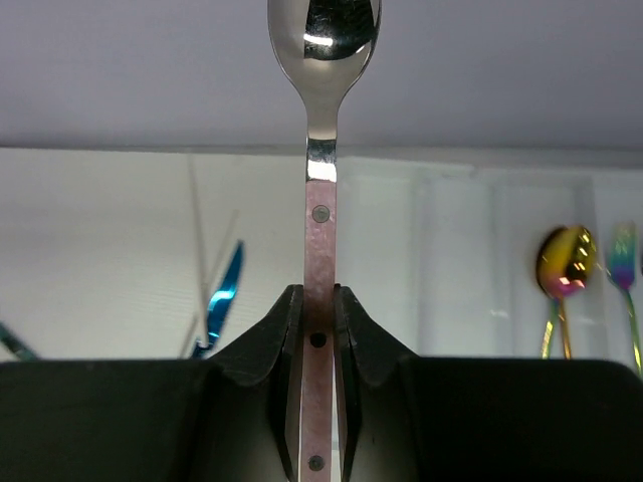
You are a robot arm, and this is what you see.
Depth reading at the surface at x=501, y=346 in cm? 36.1 cm.
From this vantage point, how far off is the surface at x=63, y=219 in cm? 46.5 cm.
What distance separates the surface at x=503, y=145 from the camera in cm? 40.9 cm.
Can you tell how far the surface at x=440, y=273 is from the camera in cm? 38.7 cm.
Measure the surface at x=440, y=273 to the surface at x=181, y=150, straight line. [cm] 32.6 cm.
